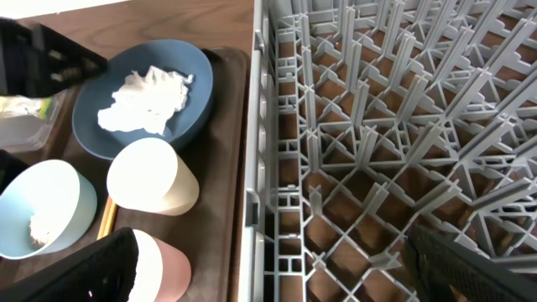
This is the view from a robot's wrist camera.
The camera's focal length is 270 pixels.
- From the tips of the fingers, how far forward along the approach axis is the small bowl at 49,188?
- 234 millimeters along the approach axis.
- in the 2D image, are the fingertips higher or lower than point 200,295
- The fingertips are higher in the 2D image.
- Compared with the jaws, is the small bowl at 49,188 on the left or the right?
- Easy: left.
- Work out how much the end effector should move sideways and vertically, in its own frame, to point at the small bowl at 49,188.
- It's 293 millimeters to the left and 126 millimeters down in the gripper's frame.
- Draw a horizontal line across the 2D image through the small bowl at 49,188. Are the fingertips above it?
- No.
